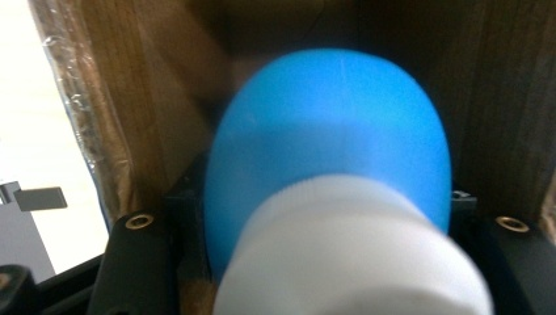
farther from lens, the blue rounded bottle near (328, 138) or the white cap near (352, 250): the blue rounded bottle
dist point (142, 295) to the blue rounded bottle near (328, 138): 59 millimeters
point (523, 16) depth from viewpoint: 65 millimeters
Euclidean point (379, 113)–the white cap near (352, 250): 42 millimeters
